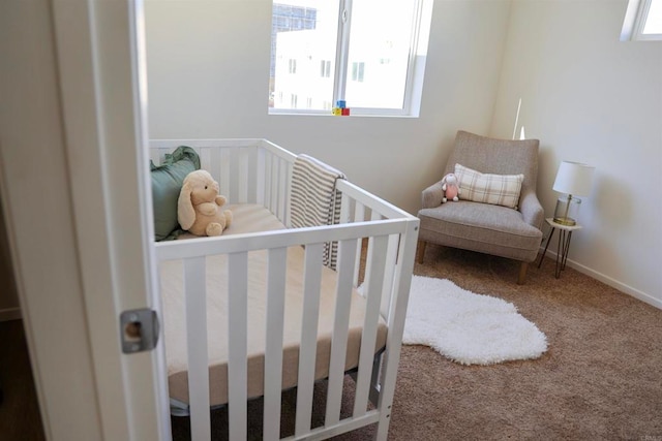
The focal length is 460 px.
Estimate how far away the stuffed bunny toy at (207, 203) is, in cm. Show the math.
Endpoints: (203, 169), (203, 236)
True span ≈ 29.2 cm
Span in the image = 236 − 169 = 67 px
Depth = focal length × true span / span in the image = 460 × 29.2 / 67 = 200.5 cm
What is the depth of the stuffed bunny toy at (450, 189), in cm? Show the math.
Endpoints: (449, 173), (450, 201)
True span ≈ 20.3 cm
Span in the image = √((450 − 449)² + (201 − 173)²) = 28 px
Depth = focal length × true span / span in the image = 460 × 20.3 / 28 = 333.5 cm
